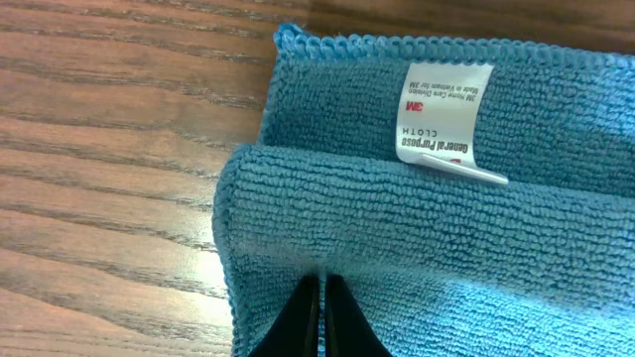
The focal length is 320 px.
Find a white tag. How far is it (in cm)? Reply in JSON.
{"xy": [444, 87], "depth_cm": 7.9}
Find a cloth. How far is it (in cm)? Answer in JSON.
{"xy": [486, 268], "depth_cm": 8.0}
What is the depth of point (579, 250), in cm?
7.6
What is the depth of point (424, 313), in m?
0.091
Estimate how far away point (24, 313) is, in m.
0.109
